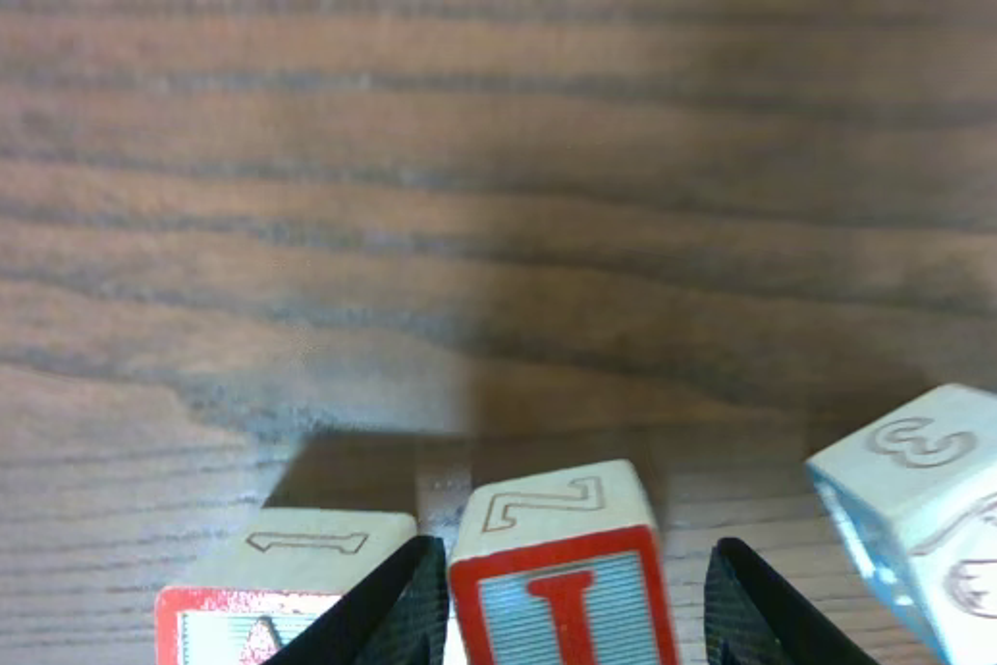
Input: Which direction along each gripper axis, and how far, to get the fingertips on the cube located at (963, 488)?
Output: 5.6cm to the right, 1.6cm up and 0.1cm back, relative to the hand.
